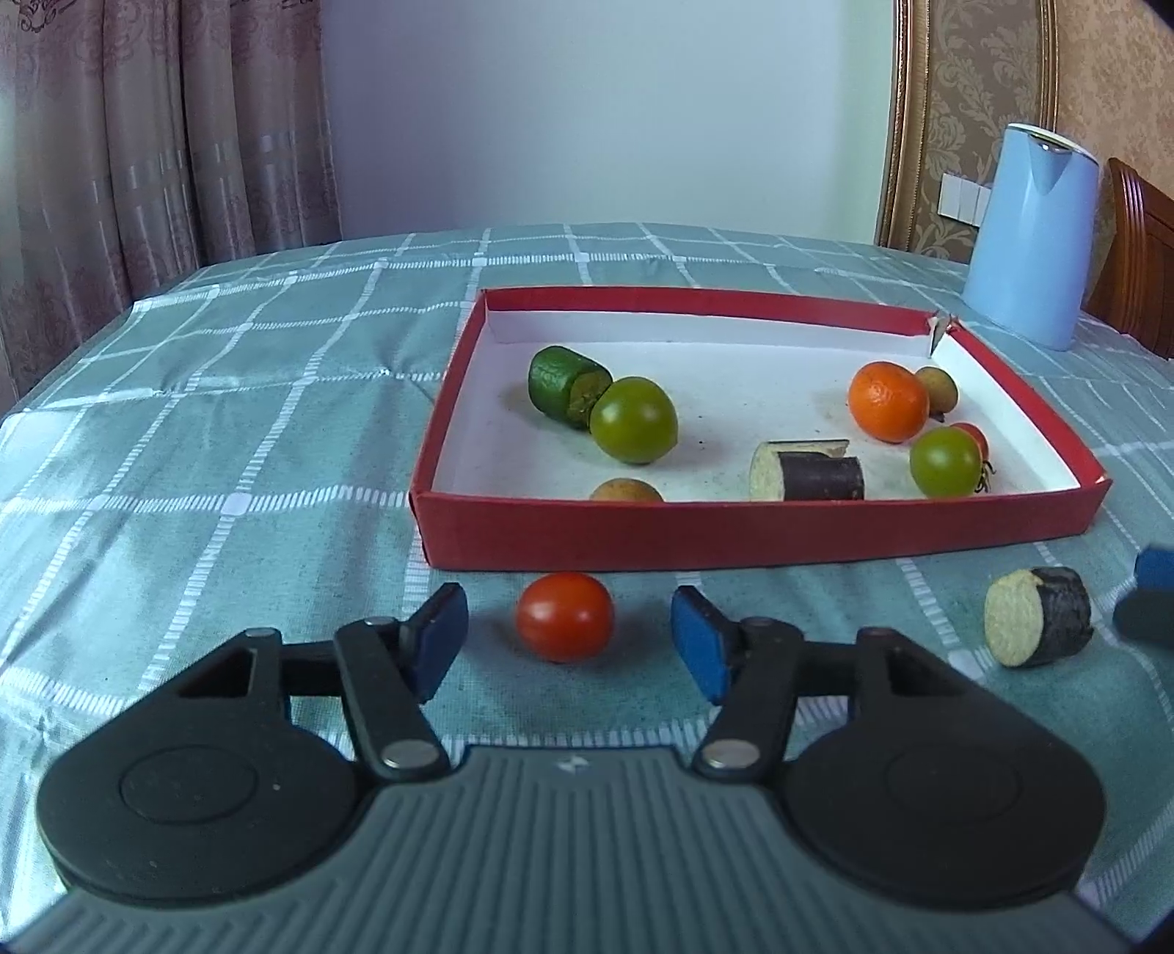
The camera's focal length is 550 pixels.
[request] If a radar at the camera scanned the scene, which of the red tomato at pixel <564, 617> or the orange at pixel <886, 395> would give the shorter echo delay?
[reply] The red tomato.
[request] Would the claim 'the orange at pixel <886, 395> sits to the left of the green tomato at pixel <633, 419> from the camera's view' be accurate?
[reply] No.
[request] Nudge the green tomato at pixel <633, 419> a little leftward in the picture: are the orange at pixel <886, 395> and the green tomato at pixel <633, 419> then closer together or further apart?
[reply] Further apart.
